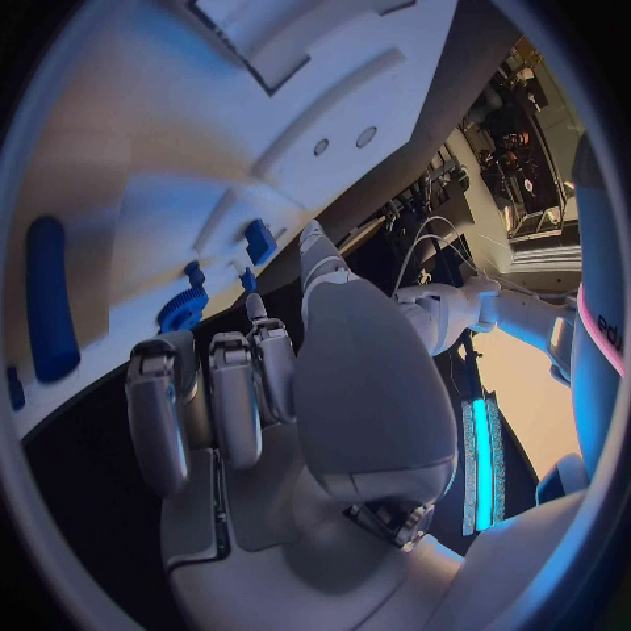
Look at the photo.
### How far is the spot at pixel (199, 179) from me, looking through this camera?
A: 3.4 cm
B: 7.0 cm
B

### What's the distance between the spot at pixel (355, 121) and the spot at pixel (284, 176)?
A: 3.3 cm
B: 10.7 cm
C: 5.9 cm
C

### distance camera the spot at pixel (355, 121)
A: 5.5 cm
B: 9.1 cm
B

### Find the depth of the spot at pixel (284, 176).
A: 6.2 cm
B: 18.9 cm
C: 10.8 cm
C

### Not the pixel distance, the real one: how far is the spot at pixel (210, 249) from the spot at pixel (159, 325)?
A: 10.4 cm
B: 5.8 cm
A

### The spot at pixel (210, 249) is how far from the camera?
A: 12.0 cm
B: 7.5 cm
A

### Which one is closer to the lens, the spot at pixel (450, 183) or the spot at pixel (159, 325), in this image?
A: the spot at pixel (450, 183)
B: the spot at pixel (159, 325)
B

